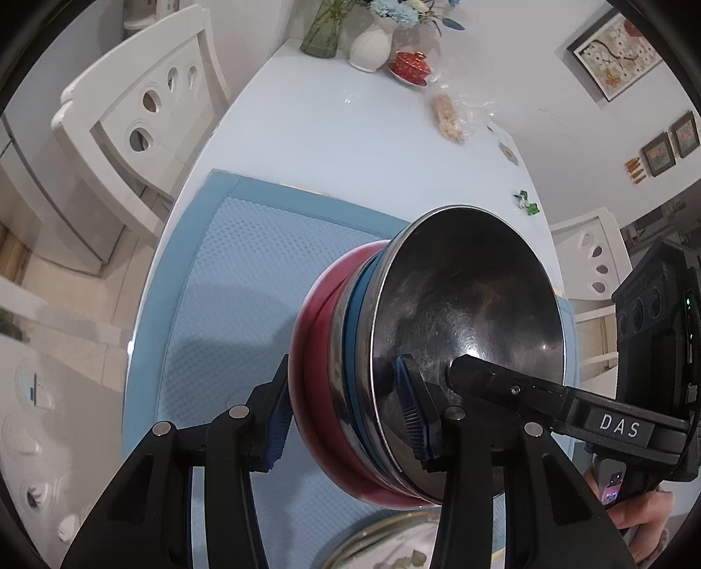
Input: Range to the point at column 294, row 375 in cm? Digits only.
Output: 10.4
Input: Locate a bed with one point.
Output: Not found.
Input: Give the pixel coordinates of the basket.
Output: Not found.
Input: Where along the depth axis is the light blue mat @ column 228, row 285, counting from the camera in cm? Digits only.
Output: 23.7
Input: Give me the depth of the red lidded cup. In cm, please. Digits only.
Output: 45.9
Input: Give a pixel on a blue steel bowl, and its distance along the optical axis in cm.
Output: column 464, row 315, 14.7 cm
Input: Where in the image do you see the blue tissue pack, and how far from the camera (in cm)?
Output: Not in the image.
